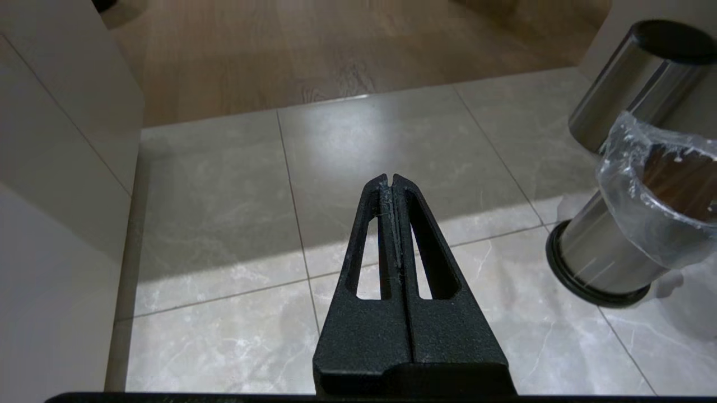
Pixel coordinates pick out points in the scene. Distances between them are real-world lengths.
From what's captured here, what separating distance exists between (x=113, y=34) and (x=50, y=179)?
121.2 cm

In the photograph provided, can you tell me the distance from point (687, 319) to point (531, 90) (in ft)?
2.701

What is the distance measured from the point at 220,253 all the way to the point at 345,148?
0.460m

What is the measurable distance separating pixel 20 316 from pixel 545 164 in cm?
117.0

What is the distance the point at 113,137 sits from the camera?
78.6 cm

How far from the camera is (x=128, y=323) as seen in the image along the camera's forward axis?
755mm

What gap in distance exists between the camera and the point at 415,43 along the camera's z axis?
146.5 centimetres

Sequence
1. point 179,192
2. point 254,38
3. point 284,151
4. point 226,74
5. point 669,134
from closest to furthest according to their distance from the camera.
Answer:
point 669,134 < point 179,192 < point 284,151 < point 226,74 < point 254,38

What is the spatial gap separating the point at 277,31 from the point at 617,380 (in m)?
1.569

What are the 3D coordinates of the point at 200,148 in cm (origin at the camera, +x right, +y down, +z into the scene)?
(-45.7, -17.2, 107.0)

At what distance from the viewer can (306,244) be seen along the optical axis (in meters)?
0.880

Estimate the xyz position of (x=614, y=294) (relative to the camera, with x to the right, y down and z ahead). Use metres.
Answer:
(0.559, 0.189, 0.786)

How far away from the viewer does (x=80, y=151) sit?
64.8 centimetres

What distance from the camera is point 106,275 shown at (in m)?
0.664

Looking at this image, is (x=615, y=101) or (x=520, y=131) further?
(x=520, y=131)

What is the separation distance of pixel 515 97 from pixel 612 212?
0.733 metres

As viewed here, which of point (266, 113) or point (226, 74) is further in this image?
point (226, 74)

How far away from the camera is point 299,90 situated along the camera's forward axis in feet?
4.119

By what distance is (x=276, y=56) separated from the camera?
54.57 inches

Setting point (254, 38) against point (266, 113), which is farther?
point (254, 38)

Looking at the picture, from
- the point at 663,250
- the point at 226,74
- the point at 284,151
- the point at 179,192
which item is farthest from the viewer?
the point at 226,74

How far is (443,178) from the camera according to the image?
1.019 metres

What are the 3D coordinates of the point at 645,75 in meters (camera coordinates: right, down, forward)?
(0.707, -0.323, 0.888)
